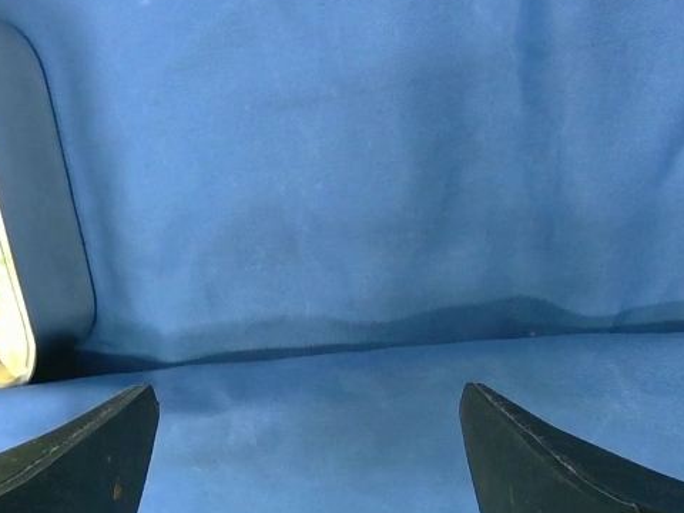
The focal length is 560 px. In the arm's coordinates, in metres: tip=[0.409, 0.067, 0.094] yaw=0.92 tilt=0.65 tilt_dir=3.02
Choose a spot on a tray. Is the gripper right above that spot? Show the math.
Tray: at (12, 221)
Spot straight below the gripper: (379, 319)
Offset right in the image ≈ -0.132 m
Offset up in the image ≈ 0.036 m
Image right, in the arm's axes = (cos(yaw), sin(yaw)) = (cos(0.92), sin(0.92)) = (0.606, 0.796)
Image up, in the arm's axes = (-sin(yaw), cos(yaw)) = (-0.796, 0.606)
Move = offset right · image right + offset up · image up = -0.132 · (0.606, 0.796) + 0.036 · (-0.796, 0.606) = (-0.109, -0.083) m
Target = tip + move = (0.409, 0.067) + (-0.109, -0.083) = (0.300, -0.016) m
Distance to move = √((-0.109)² + (-0.083)²) = 0.137 m
Lined up (within 0.02 m)? 0.137 ≥ 0.02, so no
